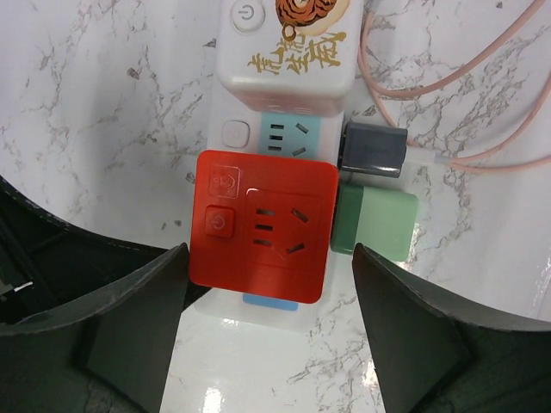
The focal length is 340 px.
(1) Calling sorted(objects, key=lambda o: o.y) on pixel coordinates with y pointing down, which is last, the red cube plug seen at (x=263, y=226) or the grey plug seen at (x=372, y=148)?
Solution: The red cube plug.
(2) If this photo were flipped top to bottom, which half would the green plug seen at (x=375, y=223) appear in, right or left?
Solution: Right.
(3) Would it be correct to say the red cube plug seen at (x=263, y=226) sits farther from the lens than the socket?
Solution: No.
(4) The green plug seen at (x=375, y=223) would vanish from the frame earliest under a pan in which direction, left or right?
Solution: Left.
(5) For someone opposite the camera, to bring the red cube plug seen at (x=263, y=226) closer to the grey plug seen at (x=372, y=148), should I say move it to your left or right?
Solution: Left.
(6) If the camera moved only as far as the socket is away, would it still fall short of the red cube plug seen at (x=263, y=226)?
Solution: No.
